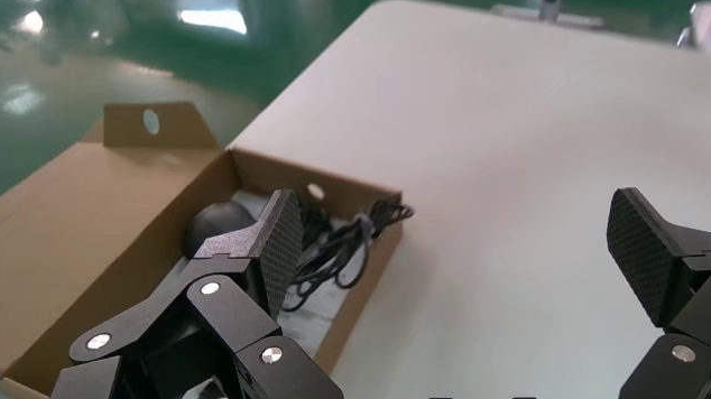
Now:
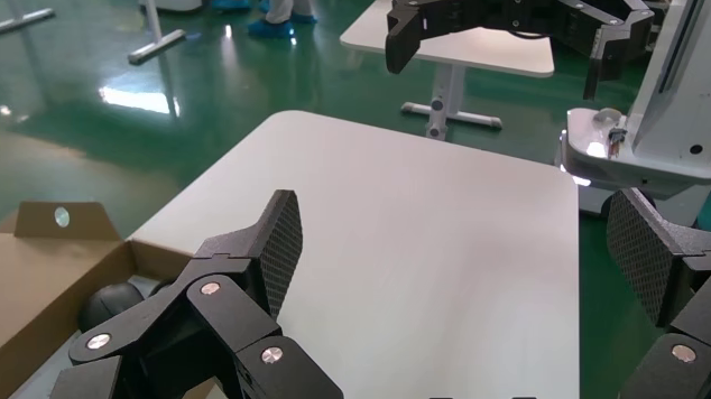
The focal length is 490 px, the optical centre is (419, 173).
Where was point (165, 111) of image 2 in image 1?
[240, 28]
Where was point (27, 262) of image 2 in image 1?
[118, 176]
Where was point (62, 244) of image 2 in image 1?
[155, 155]
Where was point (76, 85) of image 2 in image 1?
[154, 3]
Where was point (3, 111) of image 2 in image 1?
[92, 33]
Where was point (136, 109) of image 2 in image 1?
[211, 27]
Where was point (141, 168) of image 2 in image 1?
[224, 85]
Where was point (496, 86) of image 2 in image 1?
out of view
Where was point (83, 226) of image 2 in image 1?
[176, 134]
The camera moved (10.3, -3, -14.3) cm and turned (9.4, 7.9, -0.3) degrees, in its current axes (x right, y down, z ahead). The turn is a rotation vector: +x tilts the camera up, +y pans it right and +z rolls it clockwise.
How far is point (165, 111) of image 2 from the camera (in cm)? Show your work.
Same point in image 1: (240, 28)
Lens distortion: small
Corrected for the turn = (240, 28) rotated by (-9.4, -7.9, 0.3) degrees = (167, 105)
Shift in y = 105 - 111 = -6 px, too small to triangulate
Estimated depth ≈ 255.8 cm
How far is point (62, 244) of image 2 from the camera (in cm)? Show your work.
Same point in image 1: (155, 155)
Lens distortion: small
Corrected for the turn = (155, 155) rotated by (-9.4, -7.9, 0.3) degrees = (57, 236)
Shift in y = 236 - 244 = -8 px, too small to triangulate
Estimated depth ≈ 58.6 cm
